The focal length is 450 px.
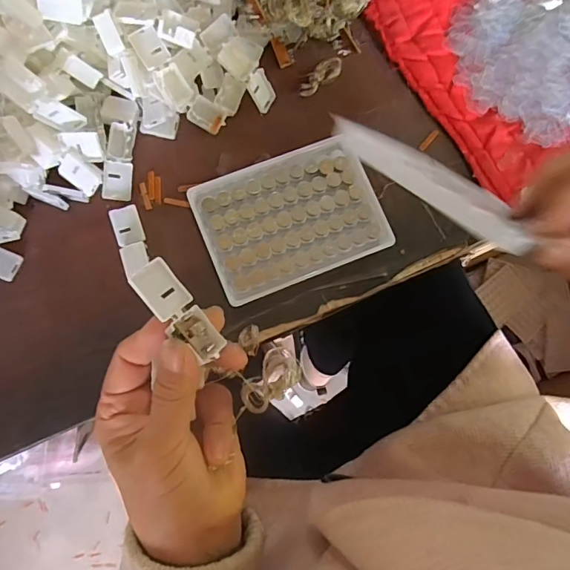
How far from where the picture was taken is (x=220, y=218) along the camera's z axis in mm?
331

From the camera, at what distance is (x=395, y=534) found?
20.9cm

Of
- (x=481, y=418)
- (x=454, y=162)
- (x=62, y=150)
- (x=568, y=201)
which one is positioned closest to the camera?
(x=568, y=201)

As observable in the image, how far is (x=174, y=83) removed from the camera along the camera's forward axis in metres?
0.322

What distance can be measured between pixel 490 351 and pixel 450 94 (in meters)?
0.247

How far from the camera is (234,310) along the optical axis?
31.9 centimetres

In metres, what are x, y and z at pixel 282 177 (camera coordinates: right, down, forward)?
(-0.002, -0.081, 0.338)

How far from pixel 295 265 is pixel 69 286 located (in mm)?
160

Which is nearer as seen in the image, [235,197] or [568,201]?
[568,201]

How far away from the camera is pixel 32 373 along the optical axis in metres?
0.304

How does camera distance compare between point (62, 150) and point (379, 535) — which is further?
point (62, 150)

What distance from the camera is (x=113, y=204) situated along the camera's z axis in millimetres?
327

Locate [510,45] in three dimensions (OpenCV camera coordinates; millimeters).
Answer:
(182, -193, 364)

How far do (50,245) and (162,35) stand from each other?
0.166 meters

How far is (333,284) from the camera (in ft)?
1.093

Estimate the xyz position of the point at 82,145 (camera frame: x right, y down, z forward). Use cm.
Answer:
(-13.6, -9.3, 30.3)

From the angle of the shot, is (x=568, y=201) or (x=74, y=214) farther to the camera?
(x=74, y=214)

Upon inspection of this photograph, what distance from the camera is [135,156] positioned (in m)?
0.339

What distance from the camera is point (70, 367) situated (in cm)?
30.7

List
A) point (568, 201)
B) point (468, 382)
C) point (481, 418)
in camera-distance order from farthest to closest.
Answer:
1. point (468, 382)
2. point (481, 418)
3. point (568, 201)

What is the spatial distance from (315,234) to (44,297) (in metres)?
0.196

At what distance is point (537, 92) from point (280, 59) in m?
0.207

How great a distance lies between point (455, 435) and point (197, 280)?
253mm
